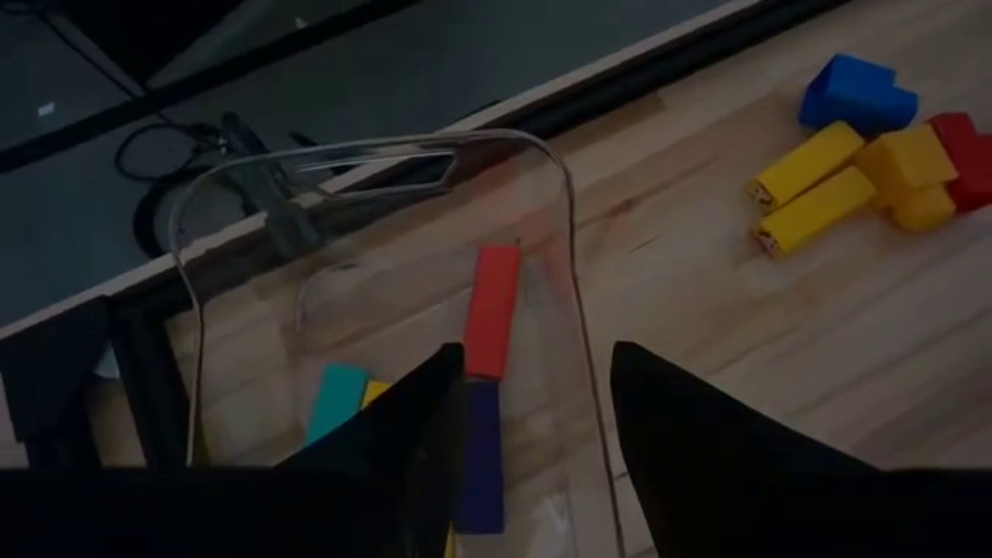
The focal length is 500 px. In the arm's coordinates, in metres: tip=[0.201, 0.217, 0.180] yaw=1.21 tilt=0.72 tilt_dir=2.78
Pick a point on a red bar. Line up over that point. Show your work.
Red bar: pixel (493, 312)
Where the gripper would land: (519, 437)
Error right in the picture ≈ -0.013 m
Error up in the picture ≈ 0.067 m
Picture right, in the arm's axes = (cos(yaw), sin(yaw)) = (cos(1.21), sin(1.21)) = (0.353, 0.936)
Picture up, in the arm's axes = (-sin(yaw), cos(yaw)) = (-0.936, 0.353)
Move = error right * picture right + error up * picture up = -0.013 * (0.353, 0.936) + 0.067 * (-0.936, 0.353) = (-0.067, 0.011) m
Goal = tip + move = (0.201, 0.217) + (-0.067, 0.011) = (0.134, 0.228) m
Distance to move = sqrt((-0.067)^2 + 0.011^2) = 0.068 m
Already lined up (within 0.02 m)? 0.068 >= 0.02, so no
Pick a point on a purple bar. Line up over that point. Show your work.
Purple bar: pixel (482, 467)
Where the gripper would land: (519, 437)
Error right in the picture ≈ -0.020 m
Error up in the picture ≈ -0.016 m
Picture right, in the arm's axes = (cos(yaw), sin(yaw)) = (cos(1.21), sin(1.21)) = (0.353, 0.936)
Picture up, in the arm's axes = (-sin(yaw), cos(yaw)) = (-0.936, 0.353)
Move = error right * picture right + error up * picture up = -0.020 * (0.353, 0.936) + (-0.016) * (-0.936, 0.353) = (0.008, -0.024) m
Goal = tip + move = (0.201, 0.217) + (0.008, -0.024) = (0.209, 0.193) m
Distance to move = sqrt(0.008^2 + (-0.024)^2) = 0.025 m
Already lined up (within 0.02 m)? 0.025 >= 0.02, so no
